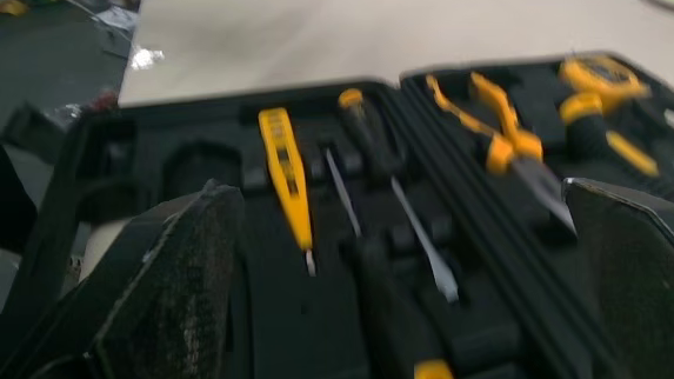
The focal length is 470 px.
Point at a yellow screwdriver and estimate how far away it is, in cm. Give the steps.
Location: (284, 157)
Edge pixels: (277, 195), (306, 188)
Apparent span = √((306 - 277)² + (195 - 188)²) = 30 px
Actual span ≈ 1.5 cm
Depth = focal length · actual span / apparent span = 470 · 1.5 / 30 = 23.5 cm
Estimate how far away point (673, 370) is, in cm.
6.6
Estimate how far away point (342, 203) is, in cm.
22.9
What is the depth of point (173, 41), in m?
0.412
